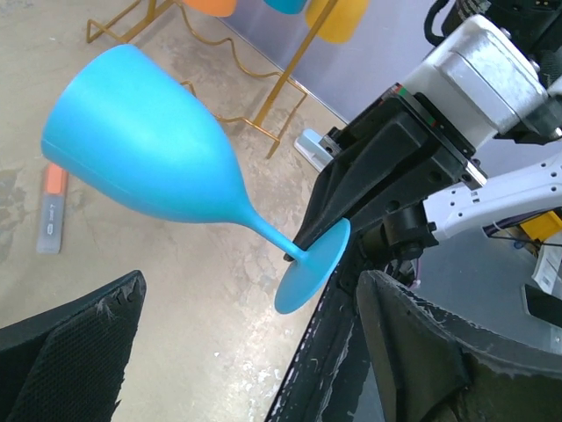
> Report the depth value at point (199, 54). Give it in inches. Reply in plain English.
Roughly 26.9 inches.
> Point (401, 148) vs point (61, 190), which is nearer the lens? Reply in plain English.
It looks like point (401, 148) is nearer.
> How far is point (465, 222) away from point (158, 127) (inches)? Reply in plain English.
Estimated: 18.1 inches.
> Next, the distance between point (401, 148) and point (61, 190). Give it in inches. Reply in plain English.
Best guess: 16.7 inches.
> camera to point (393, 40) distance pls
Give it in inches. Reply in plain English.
It's roughly 26.8 inches from the lens.
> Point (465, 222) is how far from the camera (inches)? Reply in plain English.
The camera is 20.4 inches from point (465, 222).
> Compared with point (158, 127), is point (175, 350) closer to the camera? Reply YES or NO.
NO
